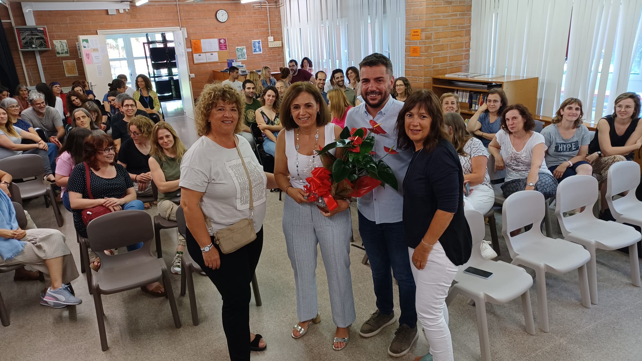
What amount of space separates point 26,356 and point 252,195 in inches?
77.6

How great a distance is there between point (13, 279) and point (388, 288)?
11.0ft

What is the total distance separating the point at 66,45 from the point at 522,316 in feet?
37.4

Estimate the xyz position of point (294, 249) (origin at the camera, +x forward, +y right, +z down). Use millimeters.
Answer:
(2439, -156, 411)

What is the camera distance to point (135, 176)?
4.18 meters

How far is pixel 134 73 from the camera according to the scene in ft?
43.5

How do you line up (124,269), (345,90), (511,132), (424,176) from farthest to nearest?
(345,90) > (511,132) > (124,269) > (424,176)

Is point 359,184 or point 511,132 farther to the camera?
point 511,132

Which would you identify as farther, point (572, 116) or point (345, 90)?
point (345, 90)

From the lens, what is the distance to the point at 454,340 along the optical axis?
2.58 metres

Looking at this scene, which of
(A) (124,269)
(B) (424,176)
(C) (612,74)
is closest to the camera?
(B) (424,176)

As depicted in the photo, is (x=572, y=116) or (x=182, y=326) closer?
(x=182, y=326)

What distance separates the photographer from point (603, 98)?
502cm

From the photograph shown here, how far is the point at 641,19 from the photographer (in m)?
4.57

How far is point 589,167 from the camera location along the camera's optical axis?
153 inches

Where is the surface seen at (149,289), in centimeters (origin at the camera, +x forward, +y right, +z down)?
(328, -138, 88)

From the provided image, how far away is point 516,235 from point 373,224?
4.25ft

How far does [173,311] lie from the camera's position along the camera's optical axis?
2.83 metres

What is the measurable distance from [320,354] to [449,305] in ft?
3.40

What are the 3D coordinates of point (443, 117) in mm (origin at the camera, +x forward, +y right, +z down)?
(1883, 565, -289)

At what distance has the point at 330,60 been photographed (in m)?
10.1

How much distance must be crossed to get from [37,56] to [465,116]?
986cm

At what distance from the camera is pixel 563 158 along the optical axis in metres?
4.07
